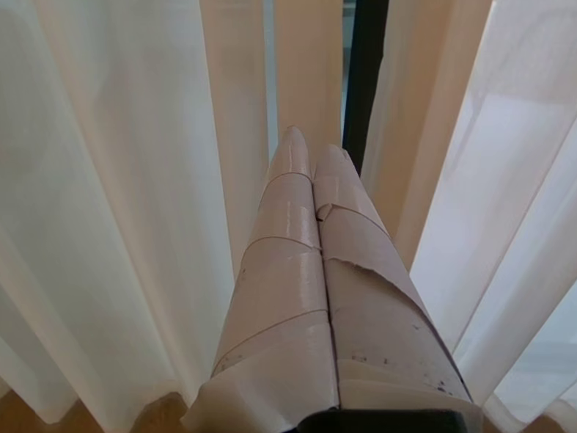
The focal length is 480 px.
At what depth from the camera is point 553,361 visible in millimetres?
1025

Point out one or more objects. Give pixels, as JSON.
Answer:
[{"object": "balcony door", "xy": [366, 43]}]

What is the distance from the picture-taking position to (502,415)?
44.95 inches

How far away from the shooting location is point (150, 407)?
1.207 m

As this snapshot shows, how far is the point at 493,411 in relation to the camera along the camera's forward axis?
113.8 centimetres

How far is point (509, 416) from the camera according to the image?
1.135m
